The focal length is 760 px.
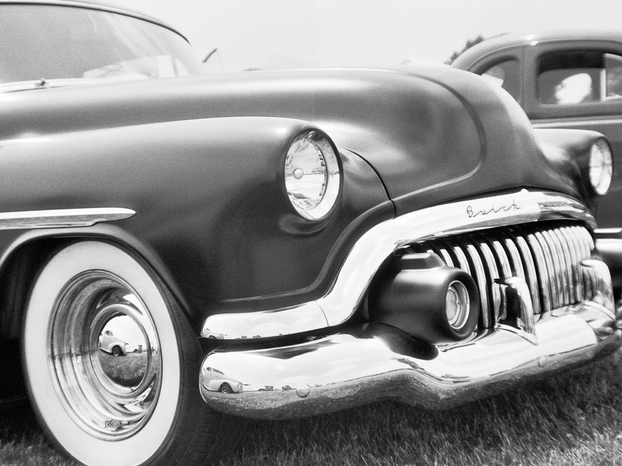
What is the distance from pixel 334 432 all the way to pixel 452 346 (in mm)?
492

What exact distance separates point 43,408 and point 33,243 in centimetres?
45

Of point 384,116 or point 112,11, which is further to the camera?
point 112,11

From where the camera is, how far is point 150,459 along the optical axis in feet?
6.06

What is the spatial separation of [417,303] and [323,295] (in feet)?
0.72

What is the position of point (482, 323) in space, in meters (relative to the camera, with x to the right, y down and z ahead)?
(0.46, 0.24, 2.02)

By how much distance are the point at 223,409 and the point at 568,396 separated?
1325 millimetres

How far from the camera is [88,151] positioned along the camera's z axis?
194 centimetres

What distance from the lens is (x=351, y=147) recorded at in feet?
6.78

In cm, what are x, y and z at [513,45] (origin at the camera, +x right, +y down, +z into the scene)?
(122, -113, 454)

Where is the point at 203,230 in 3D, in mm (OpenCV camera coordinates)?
(-244, -6, 1718)

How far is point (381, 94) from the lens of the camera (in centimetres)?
225

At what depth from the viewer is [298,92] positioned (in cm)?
226

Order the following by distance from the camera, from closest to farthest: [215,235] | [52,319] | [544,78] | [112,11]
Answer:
1. [215,235]
2. [52,319]
3. [112,11]
4. [544,78]

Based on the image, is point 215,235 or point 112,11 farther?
point 112,11

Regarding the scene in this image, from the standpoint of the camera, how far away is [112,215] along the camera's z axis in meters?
1.80

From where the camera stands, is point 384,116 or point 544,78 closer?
point 384,116

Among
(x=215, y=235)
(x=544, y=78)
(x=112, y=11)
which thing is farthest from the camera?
(x=544, y=78)

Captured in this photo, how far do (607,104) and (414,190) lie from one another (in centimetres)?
292

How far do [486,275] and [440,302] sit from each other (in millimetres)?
405

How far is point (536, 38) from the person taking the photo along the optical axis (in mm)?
4477

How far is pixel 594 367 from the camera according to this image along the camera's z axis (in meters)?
2.83

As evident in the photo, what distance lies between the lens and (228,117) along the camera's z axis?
6.41 feet
